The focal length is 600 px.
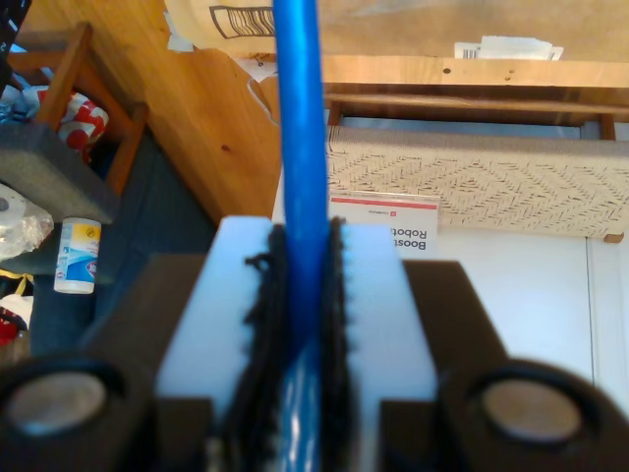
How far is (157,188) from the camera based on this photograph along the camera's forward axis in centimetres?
231.9

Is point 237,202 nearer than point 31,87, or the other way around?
point 31,87

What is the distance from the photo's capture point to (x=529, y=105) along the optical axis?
1548 millimetres

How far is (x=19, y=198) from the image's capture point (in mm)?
1759

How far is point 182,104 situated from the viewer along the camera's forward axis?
2032 mm

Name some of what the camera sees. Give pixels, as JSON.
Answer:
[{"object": "cable", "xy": [299, 138]}]

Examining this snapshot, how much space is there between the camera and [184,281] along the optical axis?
85mm

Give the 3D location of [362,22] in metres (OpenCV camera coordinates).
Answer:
(0.031, -0.161, 0.457)

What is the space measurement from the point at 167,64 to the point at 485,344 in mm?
1916

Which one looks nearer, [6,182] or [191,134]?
[6,182]

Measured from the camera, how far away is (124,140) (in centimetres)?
208.4

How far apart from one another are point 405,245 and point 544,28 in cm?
120.4

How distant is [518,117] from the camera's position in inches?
64.11

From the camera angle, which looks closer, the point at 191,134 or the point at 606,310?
the point at 606,310

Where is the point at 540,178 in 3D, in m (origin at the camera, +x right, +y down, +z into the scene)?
(0.534, -0.136, 1.474)

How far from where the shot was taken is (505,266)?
1.693m

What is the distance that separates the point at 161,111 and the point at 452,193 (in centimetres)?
108.0

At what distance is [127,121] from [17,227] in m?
0.508
